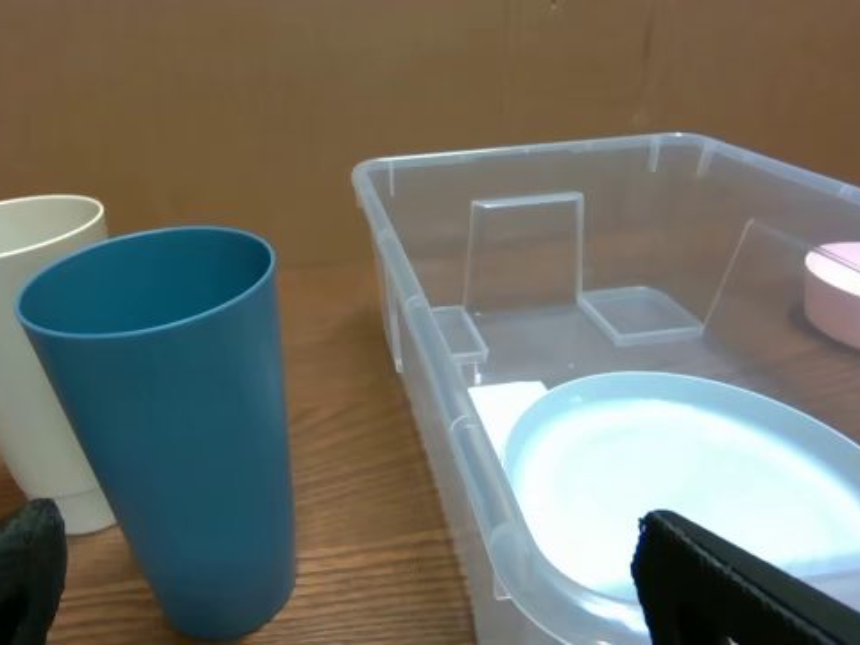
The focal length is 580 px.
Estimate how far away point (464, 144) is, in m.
0.59
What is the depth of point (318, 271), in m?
0.61
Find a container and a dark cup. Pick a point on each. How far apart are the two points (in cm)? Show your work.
Container: pixel (586, 258), depth ~ 48.7 cm
Dark cup: pixel (171, 411), depth ~ 18.6 cm
Offset in the image plane ~ 26.6 cm
Depth offset = 48.7 - 18.6 = 30.1 cm
Straight-line distance = sqrt(offset in the image plane**2 + depth offset**2) = sqrt(26.6**2 + 30.1**2) = 40.2 cm
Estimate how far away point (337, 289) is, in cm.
56.5
